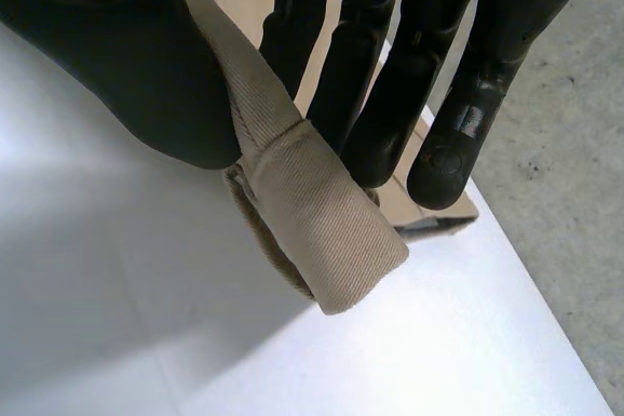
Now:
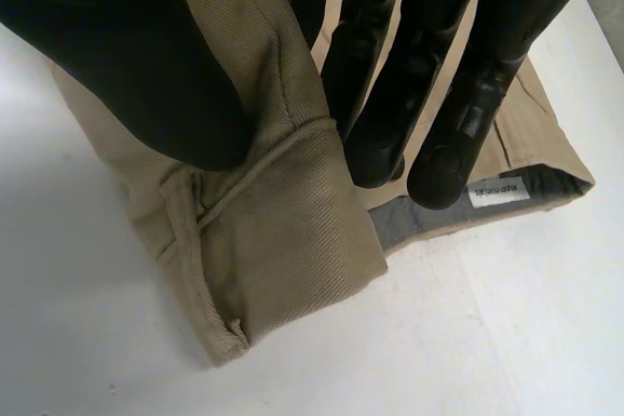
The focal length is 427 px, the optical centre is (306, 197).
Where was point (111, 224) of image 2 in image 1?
out of view
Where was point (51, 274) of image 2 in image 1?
out of view
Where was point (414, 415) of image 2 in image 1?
out of view
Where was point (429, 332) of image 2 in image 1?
out of view
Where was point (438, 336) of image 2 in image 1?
out of view
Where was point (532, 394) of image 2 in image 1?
out of view
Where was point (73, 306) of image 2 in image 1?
out of view
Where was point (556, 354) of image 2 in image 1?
out of view
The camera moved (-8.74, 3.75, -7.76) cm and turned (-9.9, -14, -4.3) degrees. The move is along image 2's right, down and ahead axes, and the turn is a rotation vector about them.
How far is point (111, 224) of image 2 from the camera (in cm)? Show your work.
Match in image 1: out of view, so can't triangulate
Estimated depth ≈ 14.1 cm
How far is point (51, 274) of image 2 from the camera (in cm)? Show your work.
Match in image 1: out of view, so can't triangulate
Estimated depth ≈ 12.8 cm
